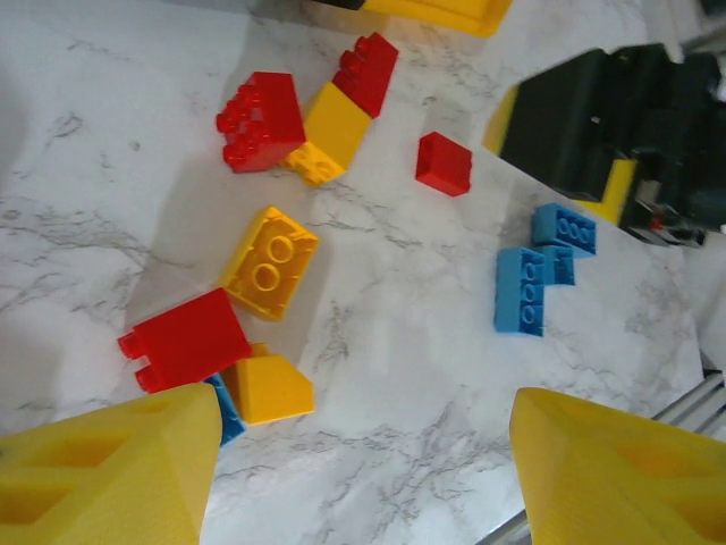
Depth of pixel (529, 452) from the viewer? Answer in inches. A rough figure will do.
Approximately 3 inches.
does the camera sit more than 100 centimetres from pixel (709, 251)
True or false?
False.
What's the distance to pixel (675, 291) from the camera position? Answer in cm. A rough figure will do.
Around 53 centimetres.
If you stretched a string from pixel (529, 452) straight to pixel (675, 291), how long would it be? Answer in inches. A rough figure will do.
The distance is about 22 inches.
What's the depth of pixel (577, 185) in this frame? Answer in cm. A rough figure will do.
About 19 centimetres.
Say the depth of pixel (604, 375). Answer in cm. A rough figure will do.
It's 42 centimetres away.
